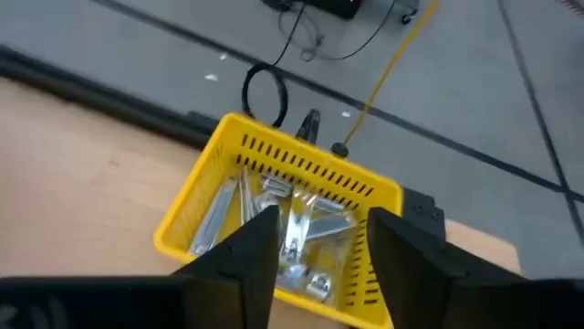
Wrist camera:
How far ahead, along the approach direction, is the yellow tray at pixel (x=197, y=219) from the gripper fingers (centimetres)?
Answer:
8.9 centimetres.
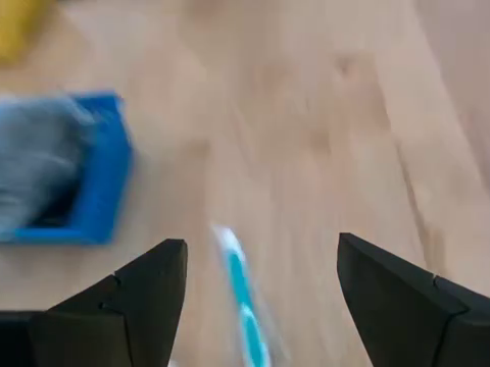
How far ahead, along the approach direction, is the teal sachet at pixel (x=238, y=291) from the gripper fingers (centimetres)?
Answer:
8.6 centimetres.
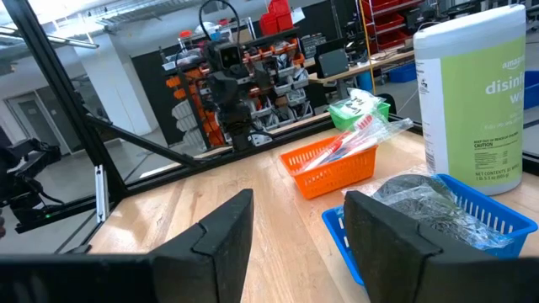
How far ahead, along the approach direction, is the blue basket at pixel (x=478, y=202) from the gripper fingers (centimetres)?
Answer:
13.6 centimetres.
